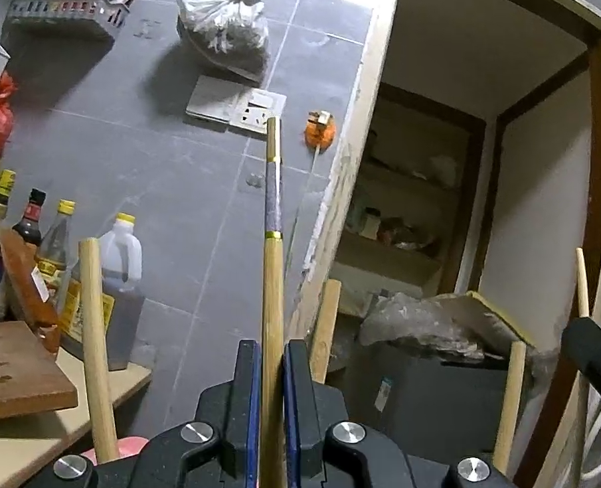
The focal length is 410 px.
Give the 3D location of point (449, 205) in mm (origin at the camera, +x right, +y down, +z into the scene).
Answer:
(804, -207, 2093)

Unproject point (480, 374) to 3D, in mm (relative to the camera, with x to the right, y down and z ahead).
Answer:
(551, 391, 1107)

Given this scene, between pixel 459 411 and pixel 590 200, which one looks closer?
pixel 590 200

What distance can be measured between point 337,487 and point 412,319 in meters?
1.230

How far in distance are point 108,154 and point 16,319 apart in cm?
35.2

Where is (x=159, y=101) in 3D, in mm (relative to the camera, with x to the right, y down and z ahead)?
(-266, -275, 713)

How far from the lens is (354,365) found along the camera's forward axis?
4.706 ft

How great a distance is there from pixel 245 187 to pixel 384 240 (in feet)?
4.769

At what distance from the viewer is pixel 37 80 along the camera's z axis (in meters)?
0.696

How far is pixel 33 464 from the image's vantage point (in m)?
0.270

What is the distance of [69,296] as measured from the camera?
0.596 m

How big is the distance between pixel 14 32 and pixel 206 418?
96.6 cm

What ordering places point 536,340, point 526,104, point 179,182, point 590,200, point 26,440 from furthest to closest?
1. point 526,104
2. point 536,340
3. point 590,200
4. point 179,182
5. point 26,440

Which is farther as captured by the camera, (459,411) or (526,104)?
(526,104)

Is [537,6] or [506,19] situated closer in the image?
[537,6]

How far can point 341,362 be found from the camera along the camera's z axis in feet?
5.910

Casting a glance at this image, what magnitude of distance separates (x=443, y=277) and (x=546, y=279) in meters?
0.753

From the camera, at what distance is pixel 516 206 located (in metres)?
1.643

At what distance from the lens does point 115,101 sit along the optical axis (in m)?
0.707

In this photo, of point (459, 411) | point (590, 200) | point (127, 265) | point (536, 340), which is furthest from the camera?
point (536, 340)

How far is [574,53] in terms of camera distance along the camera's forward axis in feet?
4.118

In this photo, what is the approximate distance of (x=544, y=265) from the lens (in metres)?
1.307

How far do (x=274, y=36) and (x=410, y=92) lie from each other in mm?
1558
